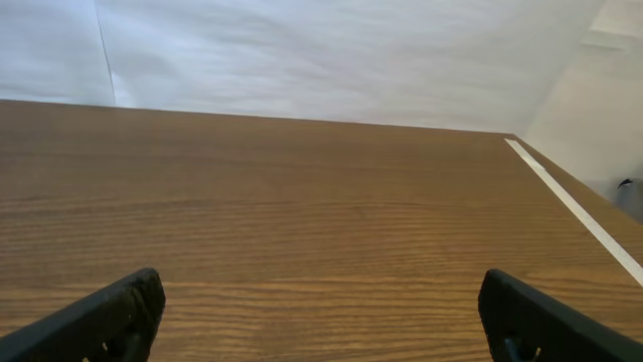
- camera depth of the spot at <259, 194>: 16.5 inches.
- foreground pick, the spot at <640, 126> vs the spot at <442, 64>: The spot at <442, 64>.
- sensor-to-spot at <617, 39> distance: 25.0 inches.
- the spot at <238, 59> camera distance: 21.8 inches.
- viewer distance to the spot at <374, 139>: 23.8 inches.
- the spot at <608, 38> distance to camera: 24.8 inches.
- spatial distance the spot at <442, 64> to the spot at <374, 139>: 7.5 inches.
